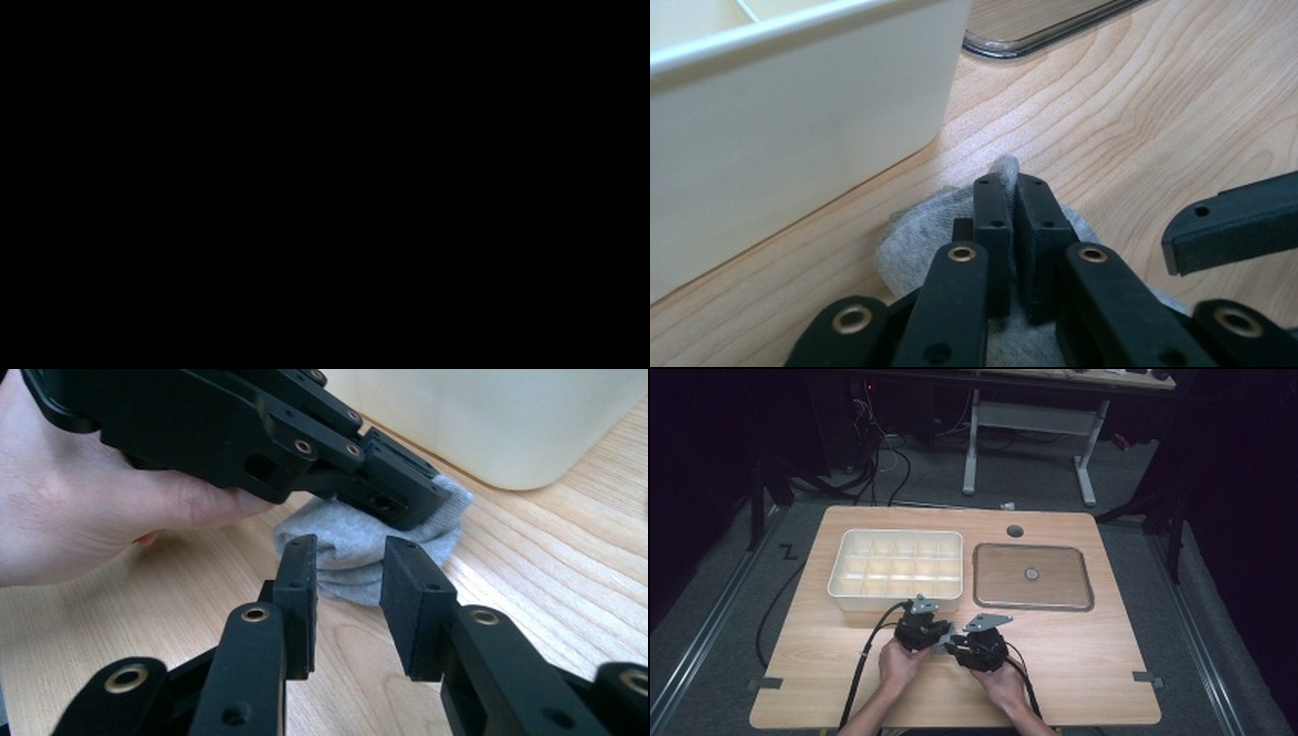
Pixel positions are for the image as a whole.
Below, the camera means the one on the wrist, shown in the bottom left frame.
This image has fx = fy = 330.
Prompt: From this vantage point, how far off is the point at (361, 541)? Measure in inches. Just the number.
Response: 4.5

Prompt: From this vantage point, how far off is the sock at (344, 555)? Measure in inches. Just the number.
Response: 4.4

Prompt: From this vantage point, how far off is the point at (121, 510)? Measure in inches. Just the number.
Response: 4.4

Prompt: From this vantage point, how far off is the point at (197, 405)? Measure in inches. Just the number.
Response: 3.4

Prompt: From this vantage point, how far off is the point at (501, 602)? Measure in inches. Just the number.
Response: 5.4

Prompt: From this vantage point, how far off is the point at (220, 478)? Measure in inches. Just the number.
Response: 4.1

